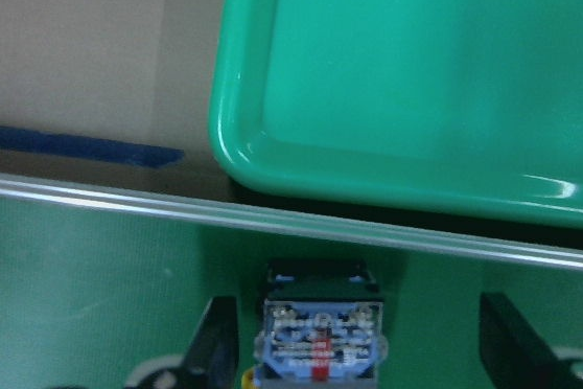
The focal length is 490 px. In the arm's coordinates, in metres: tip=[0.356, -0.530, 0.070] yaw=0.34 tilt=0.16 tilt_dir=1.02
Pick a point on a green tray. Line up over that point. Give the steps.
Green tray: at (435, 49)
Going straight down, the gripper lands at: (352, 307)
Gap right in the image: about 0.053 m
Gap up in the image: about 0.098 m
Image right, in the arm's axes = (cos(yaw), sin(yaw)) = (cos(0.34), sin(0.34)) = (0.943, 0.333)
Image up, in the arm's axes = (-sin(yaw), cos(yaw)) = (-0.333, 0.943)
Move = gap right * image right + gap up * image up = 0.053 * (0.943, 0.333) + 0.098 * (-0.333, 0.943) = (0.017, 0.110) m
New position = tip + move = (0.356, -0.530) + (0.017, 0.110) = (0.373, -0.420) m
Distance to move = sqrt(0.017^2 + 0.110^2) = 0.111 m
Lined up before the move (within 0.02 m)? 0.111 >= 0.02, so no
